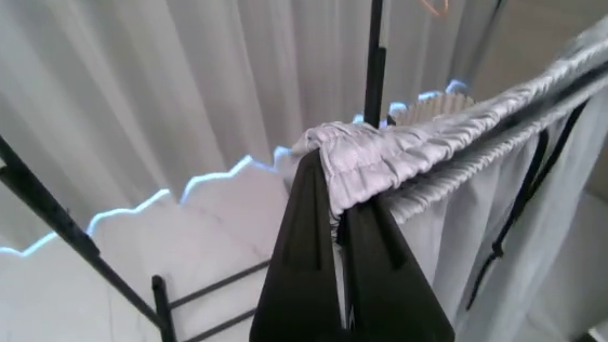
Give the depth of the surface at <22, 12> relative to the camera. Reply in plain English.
Around 89.4 centimetres.
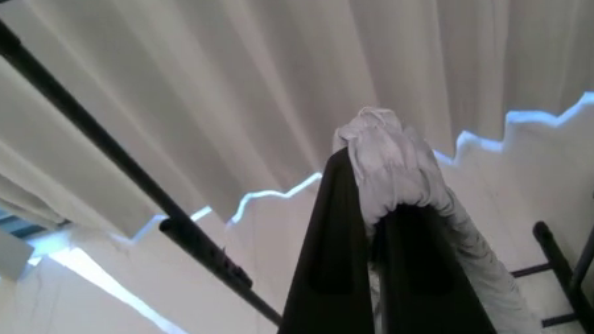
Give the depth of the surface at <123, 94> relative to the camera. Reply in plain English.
Around 116.9 centimetres.
